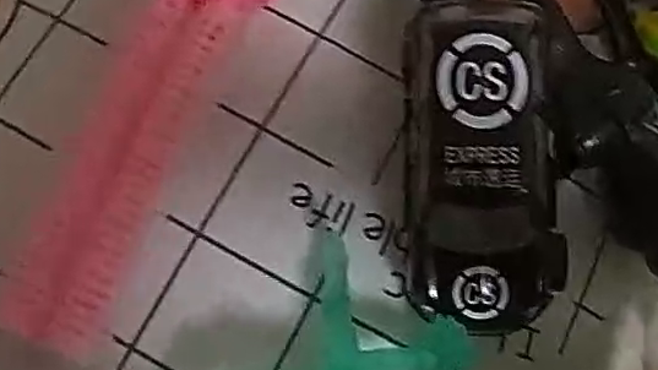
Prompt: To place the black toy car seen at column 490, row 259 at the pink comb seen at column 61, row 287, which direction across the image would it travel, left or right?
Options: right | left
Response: left

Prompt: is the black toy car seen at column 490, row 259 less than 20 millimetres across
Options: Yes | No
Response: No

